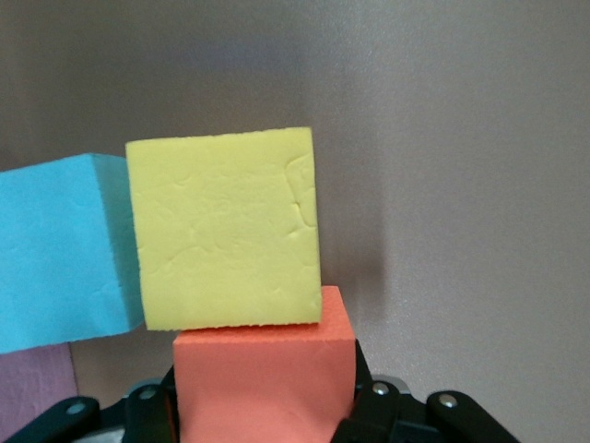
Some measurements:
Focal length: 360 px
When passing the light blue foam cube near (68,251) over to the yellow block near (224,203), does the object travel leftward in the photo? no
If this photo were mirrored horizontally, which would appear on the right, the light blue foam cube near (68,251) or the yellow block near (224,203)? the light blue foam cube
